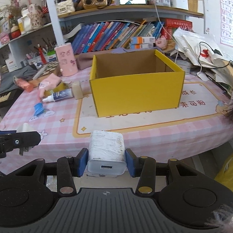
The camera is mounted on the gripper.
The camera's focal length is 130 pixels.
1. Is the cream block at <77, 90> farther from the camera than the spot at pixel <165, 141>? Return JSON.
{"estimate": true}
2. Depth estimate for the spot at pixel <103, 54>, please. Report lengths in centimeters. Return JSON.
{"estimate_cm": 44.1}
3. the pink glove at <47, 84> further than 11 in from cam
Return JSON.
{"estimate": true}
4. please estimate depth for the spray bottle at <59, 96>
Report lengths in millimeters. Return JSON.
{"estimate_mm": 432}
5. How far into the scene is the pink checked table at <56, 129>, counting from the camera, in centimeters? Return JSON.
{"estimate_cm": 34.6}
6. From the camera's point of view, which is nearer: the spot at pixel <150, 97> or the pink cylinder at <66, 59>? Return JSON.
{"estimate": "spot at pixel <150, 97>"}
